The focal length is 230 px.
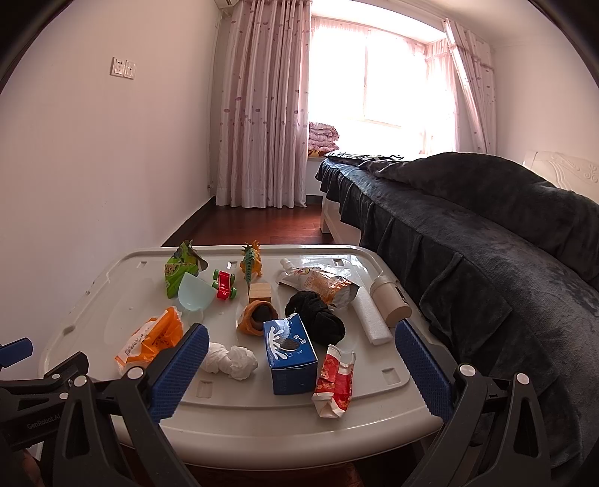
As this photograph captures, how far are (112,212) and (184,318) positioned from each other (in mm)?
713

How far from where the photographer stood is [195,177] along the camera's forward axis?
5.047 feet

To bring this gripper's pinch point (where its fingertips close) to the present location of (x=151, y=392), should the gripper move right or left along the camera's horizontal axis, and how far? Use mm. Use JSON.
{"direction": "left", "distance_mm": 51}

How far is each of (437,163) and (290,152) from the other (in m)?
1.578

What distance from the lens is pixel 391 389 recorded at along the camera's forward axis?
0.229 metres

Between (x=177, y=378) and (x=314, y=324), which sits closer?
(x=177, y=378)

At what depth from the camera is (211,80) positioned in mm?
1438

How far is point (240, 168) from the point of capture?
5.985ft

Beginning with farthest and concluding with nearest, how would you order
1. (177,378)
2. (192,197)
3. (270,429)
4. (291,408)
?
(192,197), (291,408), (270,429), (177,378)

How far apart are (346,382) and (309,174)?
2031 mm

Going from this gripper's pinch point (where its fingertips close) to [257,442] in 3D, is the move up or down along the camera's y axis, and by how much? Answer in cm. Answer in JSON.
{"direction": "down", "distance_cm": 14.0}

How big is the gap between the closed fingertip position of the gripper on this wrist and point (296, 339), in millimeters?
120

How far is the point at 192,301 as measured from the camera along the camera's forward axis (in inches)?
12.90

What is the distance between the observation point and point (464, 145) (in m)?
1.878

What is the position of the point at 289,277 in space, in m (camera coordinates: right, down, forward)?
(-0.022, 0.031, 0.406)

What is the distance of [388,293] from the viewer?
0.338 metres

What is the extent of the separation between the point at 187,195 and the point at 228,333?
1.428 metres

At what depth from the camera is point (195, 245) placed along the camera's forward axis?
1343 mm

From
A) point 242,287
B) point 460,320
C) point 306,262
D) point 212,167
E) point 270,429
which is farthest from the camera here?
point 212,167

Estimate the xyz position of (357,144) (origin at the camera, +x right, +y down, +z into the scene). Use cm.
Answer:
(59.7, -125.3, 221.7)

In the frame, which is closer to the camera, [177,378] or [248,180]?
[177,378]

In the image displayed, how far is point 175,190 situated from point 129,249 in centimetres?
57.9

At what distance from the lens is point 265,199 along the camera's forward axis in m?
1.969

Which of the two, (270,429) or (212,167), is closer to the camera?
(270,429)

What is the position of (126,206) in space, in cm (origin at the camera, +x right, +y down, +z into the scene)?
(-75.4, -23.0, 75.7)

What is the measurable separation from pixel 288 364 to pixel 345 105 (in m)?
2.701

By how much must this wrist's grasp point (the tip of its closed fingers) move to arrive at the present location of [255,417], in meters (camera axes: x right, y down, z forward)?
(-0.050, 0.129, 0.069)
